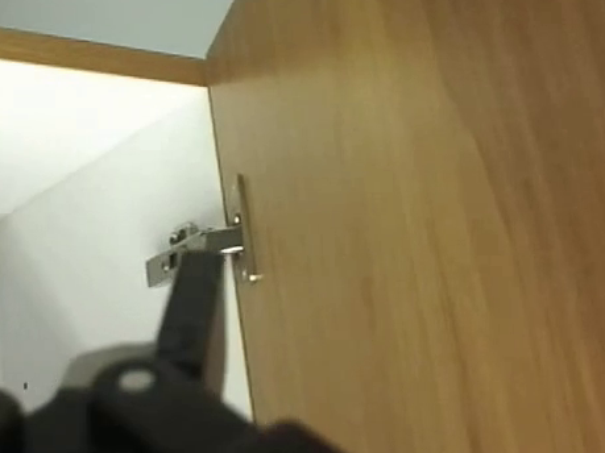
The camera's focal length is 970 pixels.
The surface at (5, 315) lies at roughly 74.9 cm from the camera.
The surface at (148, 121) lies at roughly 59.1 cm from the camera.
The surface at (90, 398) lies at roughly 11.5 cm from the camera.
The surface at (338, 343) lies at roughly 40.7 cm from the camera.
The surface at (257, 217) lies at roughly 48.9 cm from the camera.
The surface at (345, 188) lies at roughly 39.1 cm from the camera.
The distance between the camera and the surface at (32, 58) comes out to 48.8 cm.
